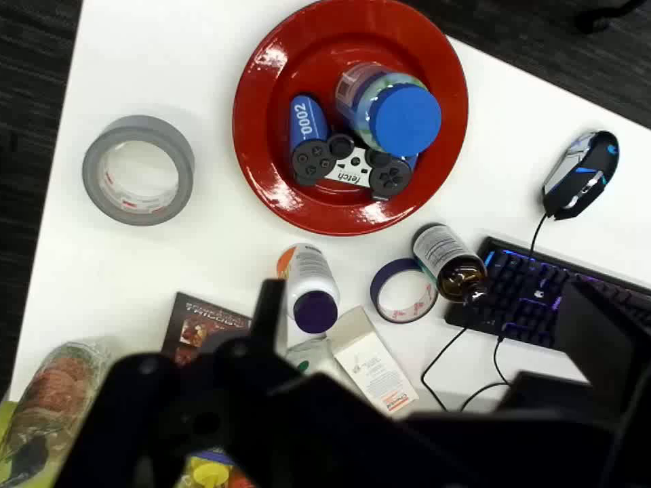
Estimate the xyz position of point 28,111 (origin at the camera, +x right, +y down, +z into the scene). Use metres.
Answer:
(-0.692, -0.309, 1.172)

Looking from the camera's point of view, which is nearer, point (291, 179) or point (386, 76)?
point (386, 76)

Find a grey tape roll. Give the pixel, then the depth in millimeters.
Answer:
[135, 129], 474 millimeters

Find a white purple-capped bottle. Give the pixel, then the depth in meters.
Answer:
[310, 278], 0.533 meters

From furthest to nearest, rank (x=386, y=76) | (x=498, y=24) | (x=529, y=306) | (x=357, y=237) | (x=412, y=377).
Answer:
(x=498, y=24)
(x=412, y=377)
(x=529, y=306)
(x=357, y=237)
(x=386, y=76)

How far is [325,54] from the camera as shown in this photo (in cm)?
50.9

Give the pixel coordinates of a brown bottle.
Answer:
(444, 253)

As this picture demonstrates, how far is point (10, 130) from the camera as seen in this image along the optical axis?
1181 mm

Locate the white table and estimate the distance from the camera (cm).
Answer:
(203, 41), 48.7 cm

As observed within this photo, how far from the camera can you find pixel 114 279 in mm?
579

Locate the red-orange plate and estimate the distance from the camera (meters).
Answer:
(264,156), 0.527 meters

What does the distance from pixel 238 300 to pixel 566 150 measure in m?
0.45

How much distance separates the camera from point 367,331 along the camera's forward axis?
0.63 m

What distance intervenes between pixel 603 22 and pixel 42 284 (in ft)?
4.58

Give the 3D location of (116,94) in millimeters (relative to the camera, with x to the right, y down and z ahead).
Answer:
(-206, -148, 495)

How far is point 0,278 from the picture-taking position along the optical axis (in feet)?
4.36

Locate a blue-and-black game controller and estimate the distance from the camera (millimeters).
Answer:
(354, 168), 524 millimeters

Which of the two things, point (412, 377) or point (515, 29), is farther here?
point (515, 29)

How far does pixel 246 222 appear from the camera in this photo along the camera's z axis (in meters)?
0.58

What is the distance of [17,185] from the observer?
4.055 ft

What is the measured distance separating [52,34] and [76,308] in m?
0.82

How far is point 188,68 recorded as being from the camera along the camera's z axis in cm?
49.5

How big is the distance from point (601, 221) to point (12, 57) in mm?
1223
